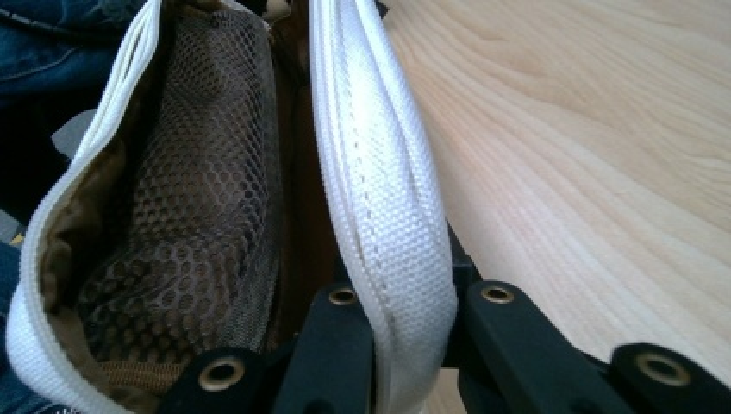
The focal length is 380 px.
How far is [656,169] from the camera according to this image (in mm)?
183

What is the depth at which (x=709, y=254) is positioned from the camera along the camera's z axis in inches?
6.04

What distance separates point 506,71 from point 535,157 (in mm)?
83

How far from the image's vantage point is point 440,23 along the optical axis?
12.10 inches

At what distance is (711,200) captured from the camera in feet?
0.550

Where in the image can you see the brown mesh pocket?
(197,214)

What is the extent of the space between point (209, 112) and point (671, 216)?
0.198 metres

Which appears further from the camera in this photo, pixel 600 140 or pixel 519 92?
pixel 519 92

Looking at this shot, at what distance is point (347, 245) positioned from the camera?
0.067 m

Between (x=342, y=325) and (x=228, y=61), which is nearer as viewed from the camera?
(x=342, y=325)

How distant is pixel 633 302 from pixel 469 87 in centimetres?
16.0

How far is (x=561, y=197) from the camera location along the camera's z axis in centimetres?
18.2

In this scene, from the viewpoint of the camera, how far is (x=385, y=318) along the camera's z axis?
65 millimetres

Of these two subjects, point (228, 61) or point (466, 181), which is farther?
point (466, 181)

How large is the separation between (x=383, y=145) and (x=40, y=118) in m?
0.391

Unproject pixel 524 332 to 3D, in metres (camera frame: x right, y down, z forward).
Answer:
(0.026, 0.021, 0.061)

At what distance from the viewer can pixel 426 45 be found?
0.291 metres

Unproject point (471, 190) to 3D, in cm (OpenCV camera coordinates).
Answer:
(5.6, -0.8, 19.5)
